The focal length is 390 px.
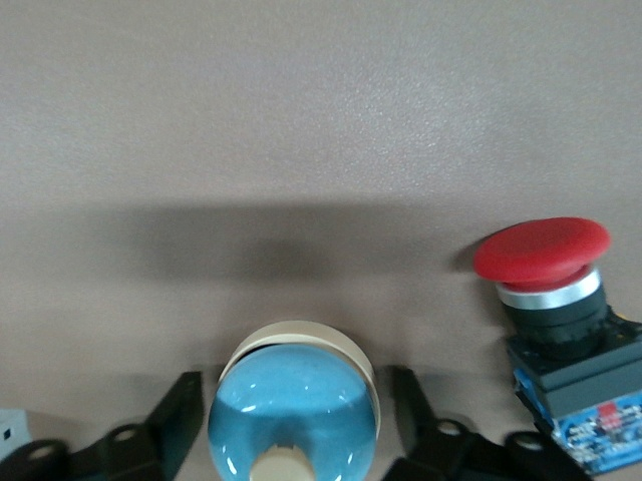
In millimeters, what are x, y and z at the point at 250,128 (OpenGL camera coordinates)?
(-26, 40, -138)

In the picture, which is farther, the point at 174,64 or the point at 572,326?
the point at 174,64

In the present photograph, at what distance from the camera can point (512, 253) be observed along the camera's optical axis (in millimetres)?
119

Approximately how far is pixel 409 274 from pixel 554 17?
9.8cm

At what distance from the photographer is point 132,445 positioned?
0.340ft

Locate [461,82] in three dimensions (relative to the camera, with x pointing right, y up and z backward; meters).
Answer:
(0.047, 0.054, -0.132)

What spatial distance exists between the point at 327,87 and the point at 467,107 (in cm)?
4.9

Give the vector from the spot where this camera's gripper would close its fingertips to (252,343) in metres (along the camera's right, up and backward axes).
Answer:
(-0.015, 0.023, 0.023)

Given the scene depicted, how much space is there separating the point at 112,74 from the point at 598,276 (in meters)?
0.173

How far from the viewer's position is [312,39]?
5.19 inches

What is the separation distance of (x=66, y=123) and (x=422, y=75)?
0.423 ft

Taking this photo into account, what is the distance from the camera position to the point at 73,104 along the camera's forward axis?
0.139 meters

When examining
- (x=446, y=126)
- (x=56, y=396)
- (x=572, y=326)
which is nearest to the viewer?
(x=572, y=326)

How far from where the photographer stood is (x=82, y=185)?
0.473 feet

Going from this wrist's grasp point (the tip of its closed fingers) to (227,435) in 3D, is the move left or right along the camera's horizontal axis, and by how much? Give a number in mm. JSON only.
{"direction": "left", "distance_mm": 20}

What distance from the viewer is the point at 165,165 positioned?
142 millimetres

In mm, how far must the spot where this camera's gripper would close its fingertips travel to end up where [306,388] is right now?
44

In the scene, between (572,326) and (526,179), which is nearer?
(572,326)

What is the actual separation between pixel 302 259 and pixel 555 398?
93 mm

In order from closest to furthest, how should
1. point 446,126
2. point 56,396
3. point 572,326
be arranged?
1. point 572,326
2. point 446,126
3. point 56,396

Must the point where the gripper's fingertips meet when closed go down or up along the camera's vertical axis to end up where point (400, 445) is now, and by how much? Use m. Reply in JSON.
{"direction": "down", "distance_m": 0.022}

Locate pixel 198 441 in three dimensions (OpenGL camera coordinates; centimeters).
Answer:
(-5.2, -8.3, -15.9)

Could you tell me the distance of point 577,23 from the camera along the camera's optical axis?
127 mm

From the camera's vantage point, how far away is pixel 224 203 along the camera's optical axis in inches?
5.62

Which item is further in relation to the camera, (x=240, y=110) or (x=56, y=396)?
(x=56, y=396)

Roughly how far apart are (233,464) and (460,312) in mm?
94

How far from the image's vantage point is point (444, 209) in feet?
0.456
